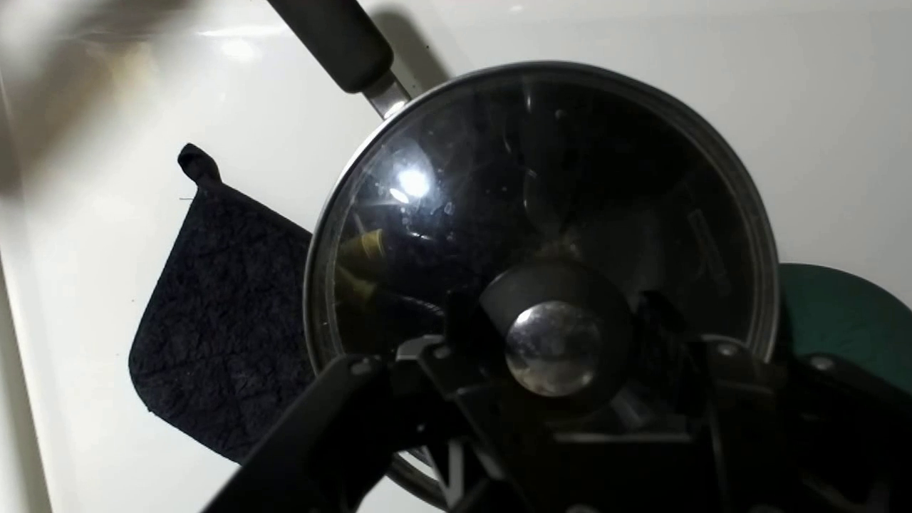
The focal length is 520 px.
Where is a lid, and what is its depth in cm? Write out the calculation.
Pixel: (546, 162)
Edge pixels: (322, 217), (762, 208)
Size in the image = √((762 − 322)² + (217 − 208)²) = 440 px
Physical size ≈ 17.0 cm
Distance from the camera = focal length × physical size ÷ size in the image = 520 × 17.0 ÷ 440 = 20.1 cm
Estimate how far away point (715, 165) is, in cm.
20.3
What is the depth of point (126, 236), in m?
0.338
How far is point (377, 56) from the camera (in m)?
0.206
